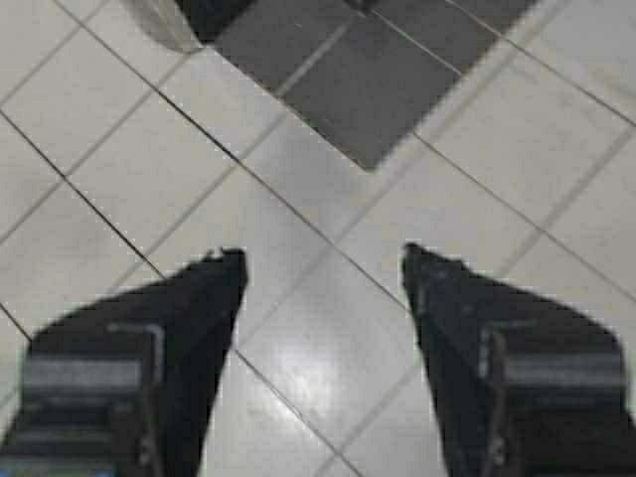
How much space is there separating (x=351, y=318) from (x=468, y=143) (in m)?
0.415

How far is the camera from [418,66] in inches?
52.57

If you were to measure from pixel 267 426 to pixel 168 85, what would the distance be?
0.757 meters

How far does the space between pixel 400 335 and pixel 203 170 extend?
0.531 m

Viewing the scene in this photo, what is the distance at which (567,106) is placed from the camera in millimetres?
1269

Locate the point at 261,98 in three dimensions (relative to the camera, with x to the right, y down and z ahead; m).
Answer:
(-0.181, -0.264, 1.364)

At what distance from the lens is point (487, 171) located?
125.0 cm

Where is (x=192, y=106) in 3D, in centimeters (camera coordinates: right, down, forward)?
(-33.4, -25.1, 138.4)

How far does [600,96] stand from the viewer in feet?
4.156

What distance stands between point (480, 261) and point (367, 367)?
0.287 metres

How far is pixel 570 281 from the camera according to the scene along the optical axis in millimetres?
1171

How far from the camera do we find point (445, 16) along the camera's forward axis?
4.467 ft

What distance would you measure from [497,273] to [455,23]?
544 millimetres

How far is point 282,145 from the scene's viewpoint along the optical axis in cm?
132.6

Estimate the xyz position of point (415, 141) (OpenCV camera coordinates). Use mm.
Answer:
(137, -163, 1286)

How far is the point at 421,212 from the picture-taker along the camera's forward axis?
4.074ft

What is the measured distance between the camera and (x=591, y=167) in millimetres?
1229

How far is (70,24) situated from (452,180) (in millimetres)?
961
